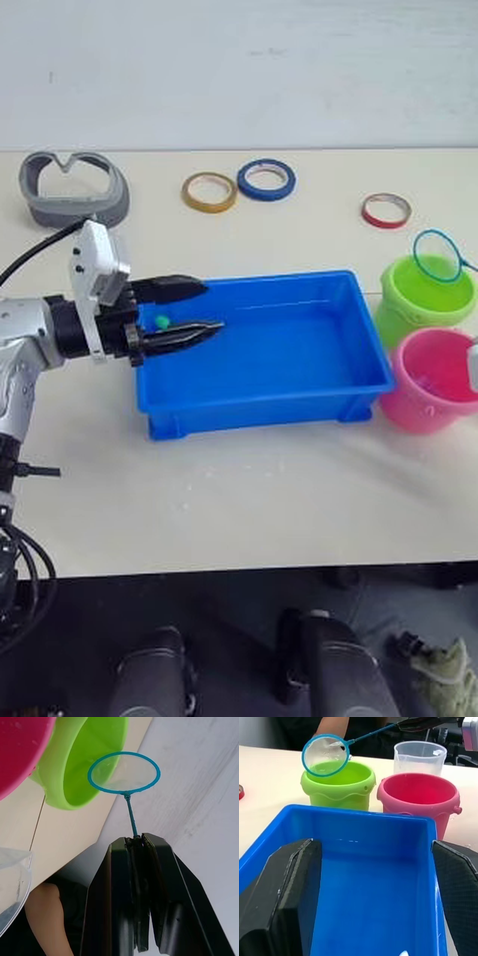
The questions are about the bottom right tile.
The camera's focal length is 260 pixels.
Query: Point x=443, y=755 — depth? (in cm) Digits only.
Result: 30.3
Query: Could you estimate how far point x=293, y=837 is from the camera? (in cm) Digits only.
Result: 32.8
Query: Which object has the greater depth, point x=283, y=864 or point x=365, y=792?
Result: point x=365, y=792
Query: Distance from camera: which is greater, point x=300, y=876 or point x=362, y=769?
Result: point x=362, y=769
Query: does the camera sit more than 10 cm from point x=312, y=853
Reply YES or NO.
Result: NO.
